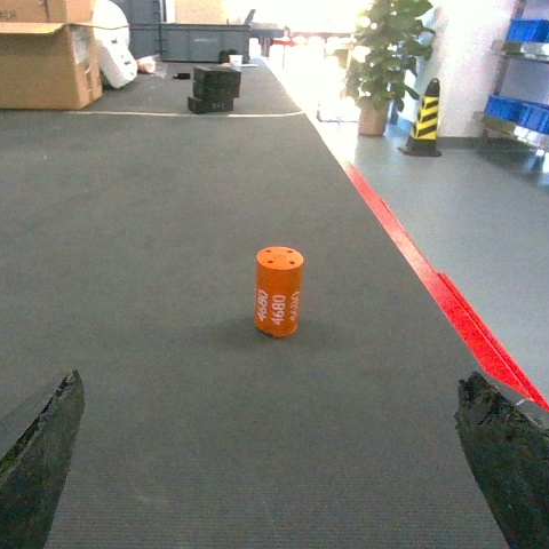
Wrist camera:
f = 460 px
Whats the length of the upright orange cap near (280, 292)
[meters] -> Around 0.092 meters, longest side.
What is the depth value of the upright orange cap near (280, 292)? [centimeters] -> Depth: 43.8 centimeters.
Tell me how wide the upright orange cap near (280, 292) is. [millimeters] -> 43 millimeters, roughly.
